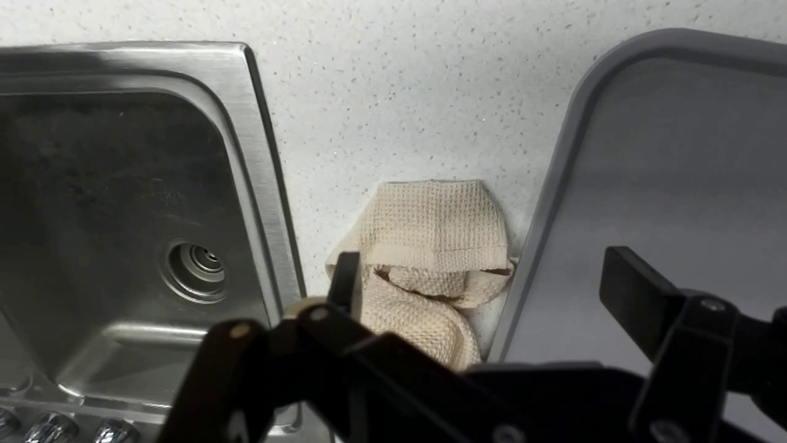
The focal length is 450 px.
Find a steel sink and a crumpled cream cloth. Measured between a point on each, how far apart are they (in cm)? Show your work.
Steel sink: pixel (264, 154), depth ≈ 38.4 cm
Crumpled cream cloth: pixel (430, 228), depth ≈ 36.6 cm
Gap across the image ≈ 15.5 cm
Depth gap = 38.4 − 36.6 = 1.8 cm
Straight-line distance = √(gap across the image² + depth gap²) = √(15.5² + 1.8²) = 15.6 cm
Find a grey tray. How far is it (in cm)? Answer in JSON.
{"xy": [694, 154], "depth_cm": 32.9}
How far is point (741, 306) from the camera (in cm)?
38.3
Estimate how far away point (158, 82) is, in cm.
37.5
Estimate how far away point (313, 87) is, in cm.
35.3
